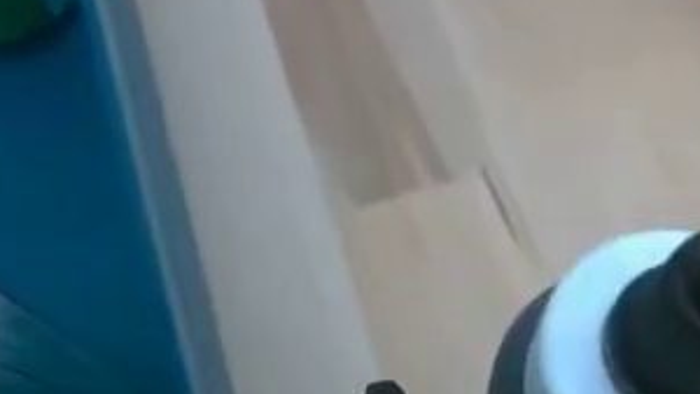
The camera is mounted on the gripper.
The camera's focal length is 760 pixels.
Compared to the point at (430, 383), how much farther from the lens is the point at (341, 29)? Roughly is fine. Around 5cm
Could you estimate how far the point at (274, 3) is from the camera? Roughly is fine. Around 22cm
Please tell me the depth of the point at (572, 141) as seen from the camera. Roughly is fine. Around 19cm
what depth is the point at (264, 29) at
Roughly is fine. Around 21cm
